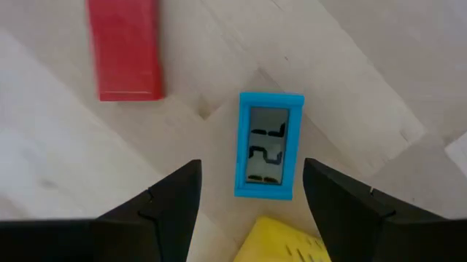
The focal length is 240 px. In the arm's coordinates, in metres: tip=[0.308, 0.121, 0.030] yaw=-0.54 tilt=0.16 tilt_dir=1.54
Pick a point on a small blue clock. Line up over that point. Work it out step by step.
Small blue clock: pixel (268, 144)
Going straight down, the gripper lands at: (254, 149)
Offset right in the image ≈ 0.007 m
Offset up in the image ≈ 0.003 m
Image right, in the arm's axes = (cos(yaw), sin(yaw)) = (cos(-0.54), sin(-0.54)) = (0.858, -0.514)
Image up, in the arm's axes = (-sin(yaw), cos(yaw)) = (0.514, 0.858)
Move = offset right * image right + offset up * image up = 0.007 * (0.858, -0.514) + 0.003 * (0.514, 0.858) = (0.008, -0.001) m
Goal = tip + move = (0.308, 0.121) + (0.008, -0.001) = (0.316, 0.120) m
Length of the move = sqrt(0.008^2 + (-0.001)^2) = 0.008 m
Lined up before moving (within 0.02 m)? 0.008 < 0.02, so yes
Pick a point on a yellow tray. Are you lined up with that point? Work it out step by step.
Yellow tray: pixel (289, 244)
Going straight down, the gripper lands at: (254, 149)
Offset right in the image ≈ 0.019 m
Offset up in the image ≈ -0.048 m
Image right, in the arm's axes = (cos(yaw), sin(yaw)) = (cos(-0.54), sin(-0.54)) = (0.858, -0.514)
Image up, in the arm's axes = (-sin(yaw), cos(yaw)) = (0.514, 0.858)
Move = offset right * image right + offset up * image up = 0.019 * (0.858, -0.514) + (-0.048) * (0.514, 0.858) = (-0.008, -0.051) m
Goal = tip + move = (0.308, 0.121) + (-0.008, -0.051) = (0.300, 0.070) m
Length of the move = sqrt((-0.008)^2 + (-0.051)^2) = 0.052 m
Lined up (within 0.02 m)? 0.052 >= 0.02, so no
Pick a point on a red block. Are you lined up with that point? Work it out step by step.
Red block: pixel (125, 49)
Going straight down, the gripper lands at: (254, 149)
Offset right in the image ≈ -0.069 m
Offset up in the image ≈ 0.055 m
Image right, in the arm's axes = (cos(yaw), sin(yaw)) = (cos(-0.54), sin(-0.54)) = (0.858, -0.514)
Image up, in the arm's axes = (-sin(yaw), cos(yaw)) = (0.514, 0.858)
Move = offset right * image right + offset up * image up = -0.069 * (0.858, -0.514) + 0.055 * (0.514, 0.858) = (-0.031, 0.083) m
Goal = tip + move = (0.308, 0.121) + (-0.031, 0.083) = (0.277, 0.204) m
Length of the move = sqrt((-0.031)^2 + 0.083^2) = 0.089 m
Lined up (within 0.02 m)? 0.089 >= 0.02, so no
